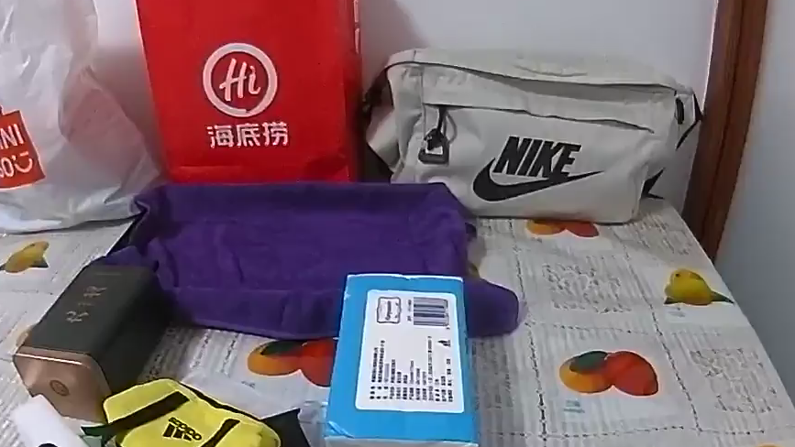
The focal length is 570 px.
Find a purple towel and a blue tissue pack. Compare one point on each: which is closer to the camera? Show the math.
Purple towel: at (245, 257), depth ≈ 56.4 cm
Blue tissue pack: at (403, 394), depth ≈ 33.4 cm
Compare the depths: 33.4 < 56.4
Answer: blue tissue pack
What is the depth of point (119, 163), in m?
0.611
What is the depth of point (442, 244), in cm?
52.1
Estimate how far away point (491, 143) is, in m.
0.573
